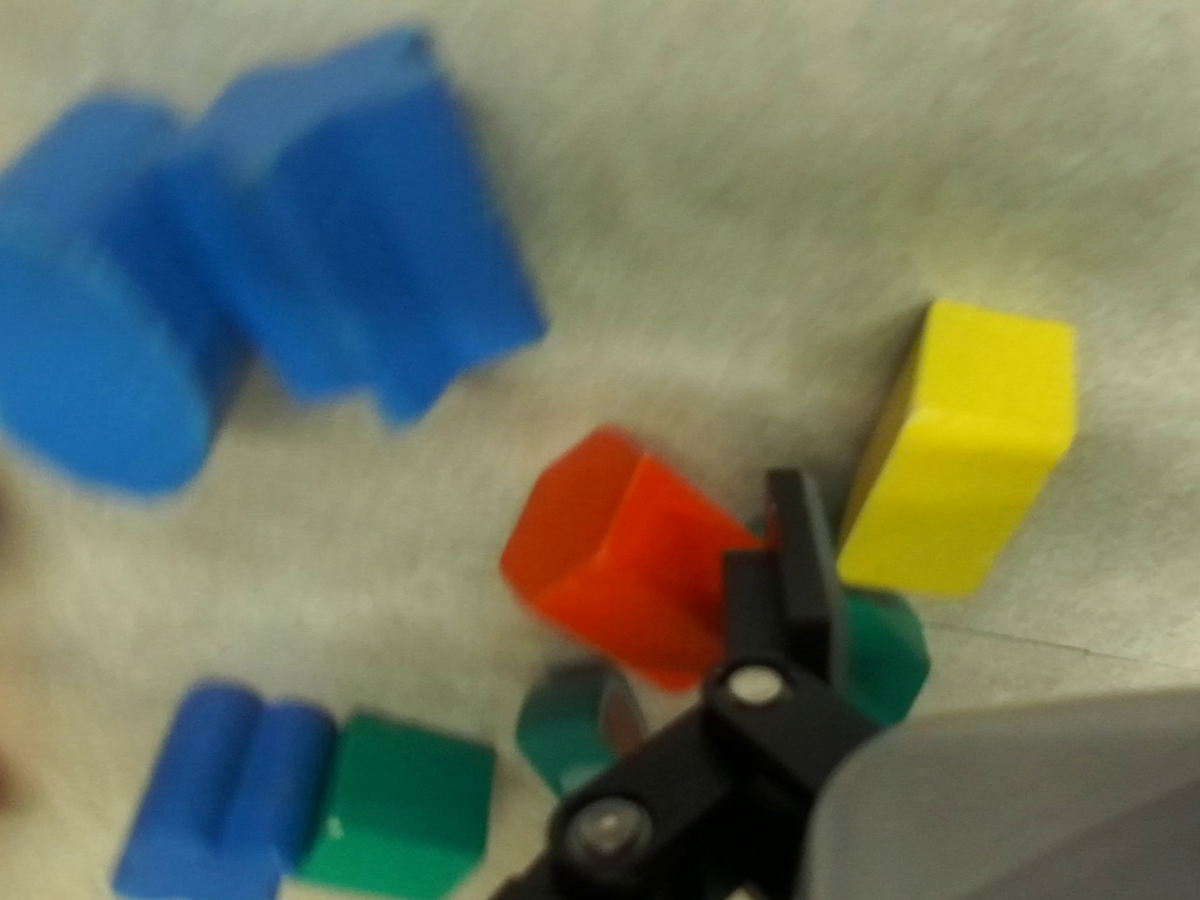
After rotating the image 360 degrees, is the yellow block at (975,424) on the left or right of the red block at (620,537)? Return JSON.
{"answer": "right"}

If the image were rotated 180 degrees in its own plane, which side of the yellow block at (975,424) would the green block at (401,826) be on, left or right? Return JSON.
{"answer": "right"}

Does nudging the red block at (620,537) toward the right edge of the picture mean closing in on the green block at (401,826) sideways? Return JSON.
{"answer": "no"}

